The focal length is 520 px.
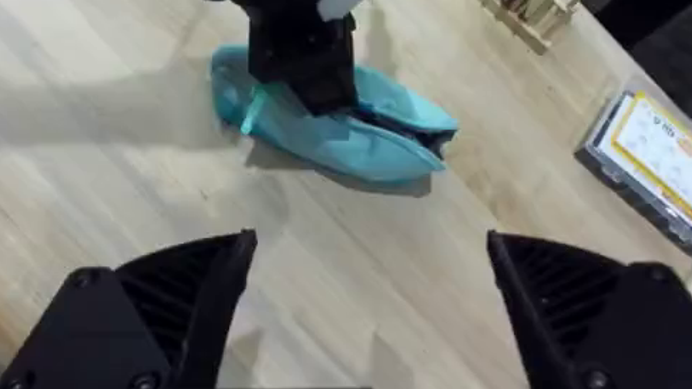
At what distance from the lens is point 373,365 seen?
478 millimetres

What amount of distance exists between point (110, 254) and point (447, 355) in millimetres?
319

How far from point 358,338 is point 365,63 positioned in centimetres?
28.6

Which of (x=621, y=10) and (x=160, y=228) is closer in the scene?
(x=160, y=228)

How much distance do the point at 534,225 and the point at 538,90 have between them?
6.63 inches

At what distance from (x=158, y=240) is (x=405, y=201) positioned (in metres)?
0.236

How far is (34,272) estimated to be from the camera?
0.431 m

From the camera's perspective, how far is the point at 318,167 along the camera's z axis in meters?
0.515

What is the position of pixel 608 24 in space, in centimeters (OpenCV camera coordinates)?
(80.5, -52.0, 156.4)

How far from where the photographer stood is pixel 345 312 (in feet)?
1.589

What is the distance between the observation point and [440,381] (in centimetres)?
48.8

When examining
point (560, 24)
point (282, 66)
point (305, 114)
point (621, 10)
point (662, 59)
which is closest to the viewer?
point (282, 66)

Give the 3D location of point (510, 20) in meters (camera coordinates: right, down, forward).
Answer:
(0.197, -0.209, 0.618)

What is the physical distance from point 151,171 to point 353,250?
7.81 inches

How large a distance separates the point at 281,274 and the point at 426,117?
0.198 meters

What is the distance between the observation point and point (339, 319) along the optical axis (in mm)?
481

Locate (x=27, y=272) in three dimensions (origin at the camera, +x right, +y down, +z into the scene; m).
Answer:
(-0.256, 0.063, 0.430)

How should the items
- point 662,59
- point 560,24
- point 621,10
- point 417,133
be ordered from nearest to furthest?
point 417,133 → point 560,24 → point 621,10 → point 662,59

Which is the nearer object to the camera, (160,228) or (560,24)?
(160,228)

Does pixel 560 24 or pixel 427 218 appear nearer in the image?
pixel 427 218

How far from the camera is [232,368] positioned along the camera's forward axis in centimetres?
44.9

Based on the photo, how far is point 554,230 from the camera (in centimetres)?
56.3

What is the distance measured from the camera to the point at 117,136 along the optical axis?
1.564 feet
